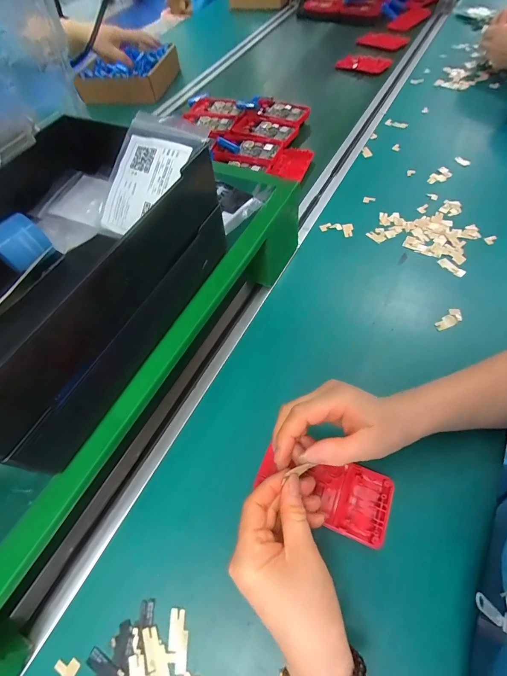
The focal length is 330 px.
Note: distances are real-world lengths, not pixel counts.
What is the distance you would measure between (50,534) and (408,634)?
1.015ft

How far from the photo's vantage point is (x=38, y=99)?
0.279m

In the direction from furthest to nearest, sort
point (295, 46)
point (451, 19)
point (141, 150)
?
point (295, 46)
point (451, 19)
point (141, 150)

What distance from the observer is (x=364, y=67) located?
2.534 feet

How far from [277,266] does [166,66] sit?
699mm

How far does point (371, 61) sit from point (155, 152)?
0.793 meters

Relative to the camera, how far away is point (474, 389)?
0.959ft

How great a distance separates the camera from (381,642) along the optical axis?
0.271 m

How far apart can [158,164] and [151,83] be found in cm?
67.0

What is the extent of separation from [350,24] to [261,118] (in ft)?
1.817

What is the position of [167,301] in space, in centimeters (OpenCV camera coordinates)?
(-8.7, -3.7, 33.2)

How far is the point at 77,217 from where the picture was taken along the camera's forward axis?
0.285m

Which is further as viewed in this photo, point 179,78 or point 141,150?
point 179,78

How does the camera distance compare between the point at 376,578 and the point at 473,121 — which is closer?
the point at 376,578

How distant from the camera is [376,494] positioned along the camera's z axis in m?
0.308

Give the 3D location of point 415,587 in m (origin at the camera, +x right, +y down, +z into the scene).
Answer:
(0.146, 0.226, 0.296)

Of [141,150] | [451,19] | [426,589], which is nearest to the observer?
[141,150]

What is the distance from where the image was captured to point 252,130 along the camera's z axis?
639 millimetres

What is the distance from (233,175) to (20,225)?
0.836 ft

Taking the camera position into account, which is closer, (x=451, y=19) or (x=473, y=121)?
(x=473, y=121)

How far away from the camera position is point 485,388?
0.953 ft

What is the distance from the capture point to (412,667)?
0.261 m

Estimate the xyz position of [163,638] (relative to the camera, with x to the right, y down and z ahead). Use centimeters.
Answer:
(-7.5, 24.8, 27.0)
